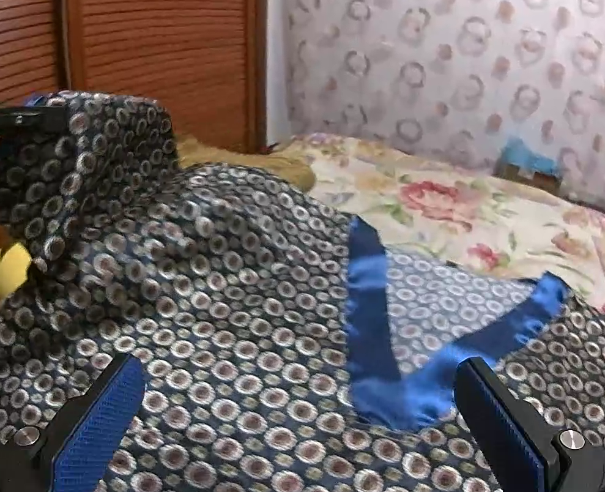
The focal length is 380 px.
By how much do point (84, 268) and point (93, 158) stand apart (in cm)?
8.3

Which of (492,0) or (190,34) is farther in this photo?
(492,0)

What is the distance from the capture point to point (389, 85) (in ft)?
6.26

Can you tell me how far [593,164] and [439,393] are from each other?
6.665ft

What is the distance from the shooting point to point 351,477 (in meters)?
0.17

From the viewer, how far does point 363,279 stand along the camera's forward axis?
0.32m

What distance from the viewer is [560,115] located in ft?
5.07

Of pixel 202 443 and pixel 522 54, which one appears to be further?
pixel 522 54

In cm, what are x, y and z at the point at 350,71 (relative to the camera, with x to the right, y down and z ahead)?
(27.6, -98.7, 197.2)

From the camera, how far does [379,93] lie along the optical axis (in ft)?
6.43

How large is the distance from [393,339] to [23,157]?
30.2cm

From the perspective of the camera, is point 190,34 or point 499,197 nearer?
point 190,34

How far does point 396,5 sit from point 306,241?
6.247 ft

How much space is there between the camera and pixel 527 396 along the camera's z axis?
0.21 m

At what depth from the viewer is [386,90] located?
6.341 ft

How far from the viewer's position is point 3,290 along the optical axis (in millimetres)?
466

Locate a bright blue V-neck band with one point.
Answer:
(371, 333)

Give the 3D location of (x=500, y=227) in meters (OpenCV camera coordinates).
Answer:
(0.577, -0.055, 0.995)
